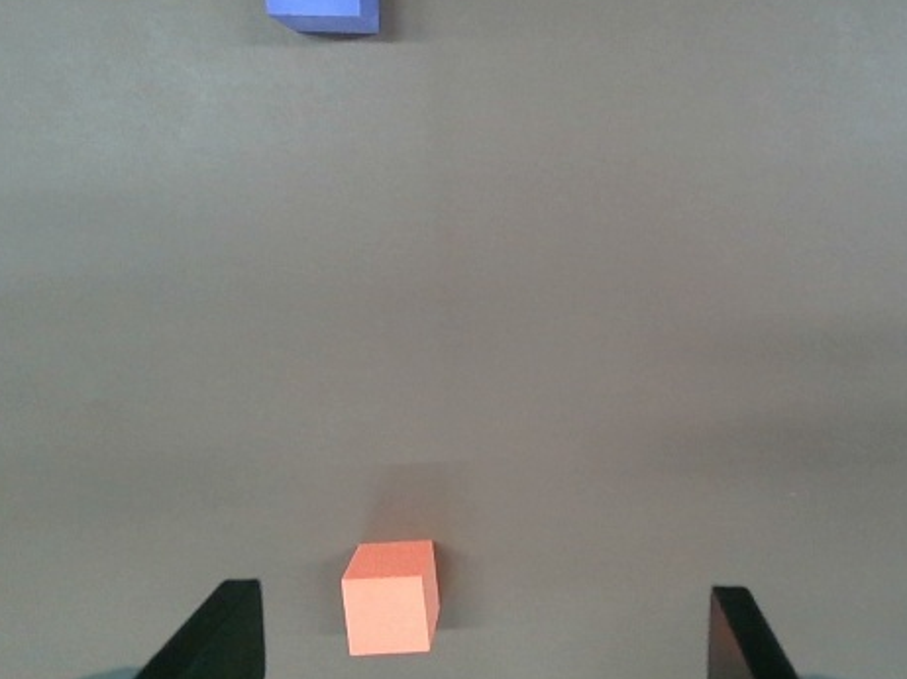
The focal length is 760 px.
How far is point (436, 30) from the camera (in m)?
0.540
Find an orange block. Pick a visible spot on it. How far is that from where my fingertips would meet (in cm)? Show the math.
Where the fingertips would meet: at (492, 599), depth ≈ 16.4 cm
Orange block: at (391, 575), depth ≈ 56.3 cm
Ahead = object depth - fingertip depth = 56.3 - 16.4 = 39.9 cm
Right of the fingertips ≈ -10.1 cm
Down from the fingertips ≈ 12.8 cm
Total distance = √(ahead² + right² + down²) = √(39.9² + (-10.1)² + 12.8²) = 43.1 cm
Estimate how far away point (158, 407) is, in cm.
58.8
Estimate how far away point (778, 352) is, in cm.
58.9
